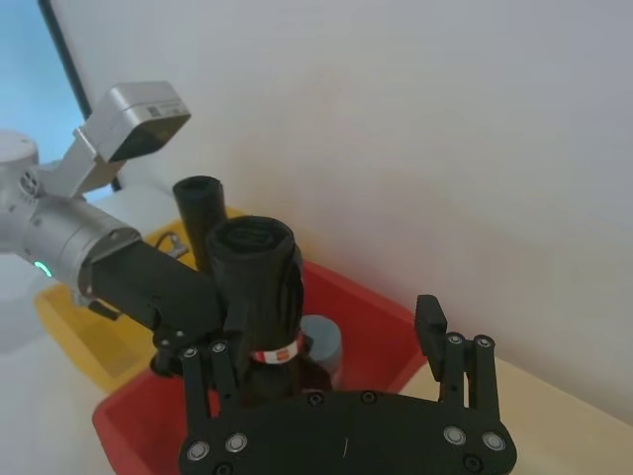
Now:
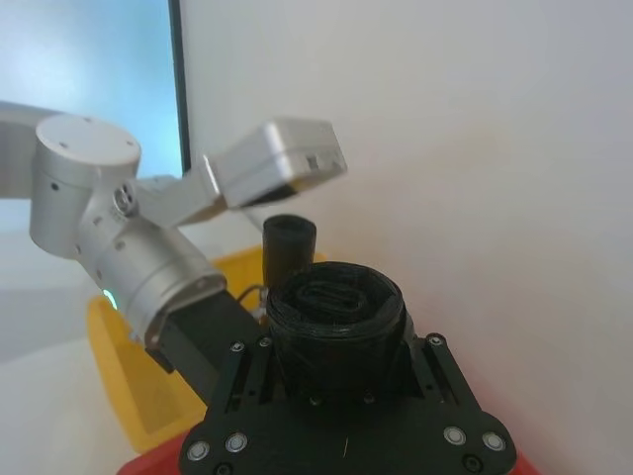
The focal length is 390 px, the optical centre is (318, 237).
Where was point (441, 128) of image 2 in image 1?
[301, 72]
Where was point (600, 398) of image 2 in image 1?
[460, 255]
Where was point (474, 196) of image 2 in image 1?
[339, 123]
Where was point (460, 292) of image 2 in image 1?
[353, 207]
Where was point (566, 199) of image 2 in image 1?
[397, 106]
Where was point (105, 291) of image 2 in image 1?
[36, 263]
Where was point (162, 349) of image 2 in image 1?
[99, 298]
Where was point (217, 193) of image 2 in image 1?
[94, 153]
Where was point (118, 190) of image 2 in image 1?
[22, 178]
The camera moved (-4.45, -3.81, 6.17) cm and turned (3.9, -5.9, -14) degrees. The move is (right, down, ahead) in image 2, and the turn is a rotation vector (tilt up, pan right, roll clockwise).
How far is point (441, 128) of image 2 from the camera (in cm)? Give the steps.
Same point in image 1: (301, 72)
Lens distortion: small
Corrected for the turn = (301, 72) rotated by (-3.9, 5.9, 14) degrees = (377, 107)
Parallax in x = 377 - 441 = -64 px
Pixels from centre = 377 - 318 = 59 px
Depth = (focal length × move right - pixels from centre × move ahead) / parallax = (390 × (-4.45) - 59 × 6.17) / (-64) = (-1735.5 - 364.03) / (-64) = -2099.53 / (-64) = 32.8 cm
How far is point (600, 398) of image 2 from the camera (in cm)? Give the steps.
Same point in image 1: (460, 255)
Lens distortion: small
Corrected for the turn = (460, 255) rotated by (-3.9, 5.9, 14) degrees = (496, 324)
Parallax in x = 496 - 600 = -104 px
Pixels from centre = 496 - 318 = 178 px
Depth = (focal length × move right - pixels from centre × move ahead) / parallax = (390 × (-4.45) - 178 × 6.17) / (-104) = (-1735.5 - 1098.26) / (-104) = -2833.76 / (-104) = 27.2 cm
